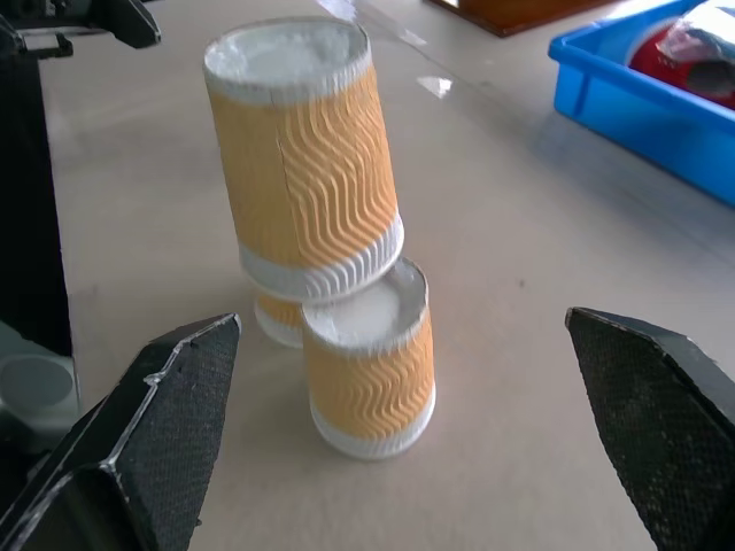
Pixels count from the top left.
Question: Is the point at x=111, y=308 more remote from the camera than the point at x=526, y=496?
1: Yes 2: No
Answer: 1

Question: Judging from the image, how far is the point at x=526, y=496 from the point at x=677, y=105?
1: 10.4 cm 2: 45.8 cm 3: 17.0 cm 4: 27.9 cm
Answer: 4

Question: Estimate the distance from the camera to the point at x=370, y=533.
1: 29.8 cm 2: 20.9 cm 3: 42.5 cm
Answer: 2

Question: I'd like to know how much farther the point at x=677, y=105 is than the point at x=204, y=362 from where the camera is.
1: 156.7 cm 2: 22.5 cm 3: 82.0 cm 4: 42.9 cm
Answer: 2

